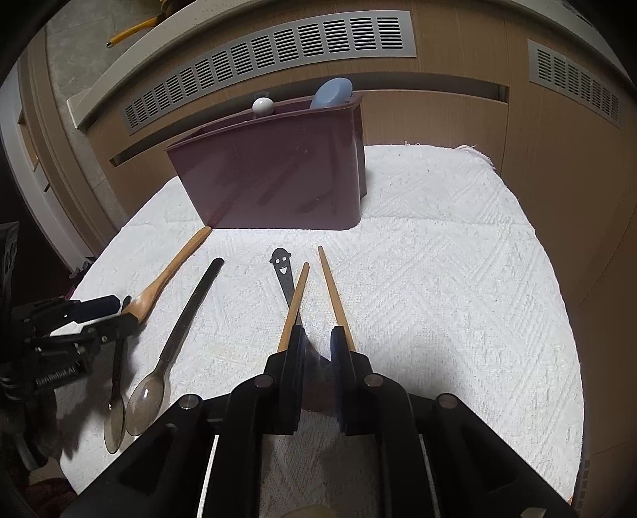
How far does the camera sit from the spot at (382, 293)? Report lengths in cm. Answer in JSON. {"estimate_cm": 15.9}
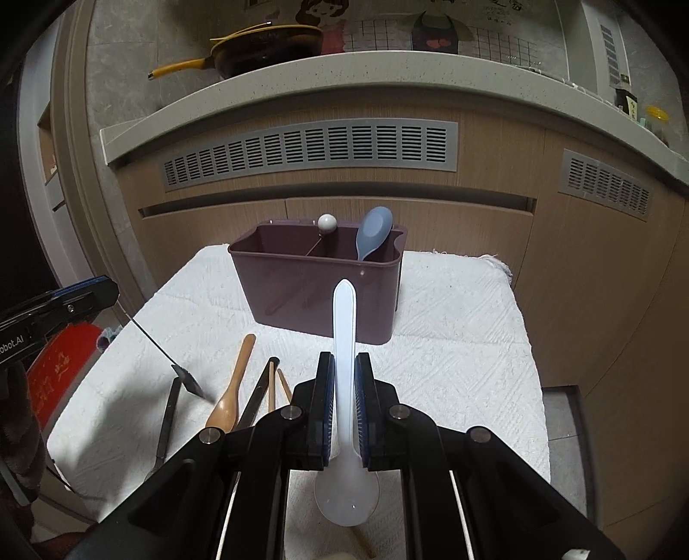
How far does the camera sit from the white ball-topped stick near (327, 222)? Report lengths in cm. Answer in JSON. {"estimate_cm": 28.5}
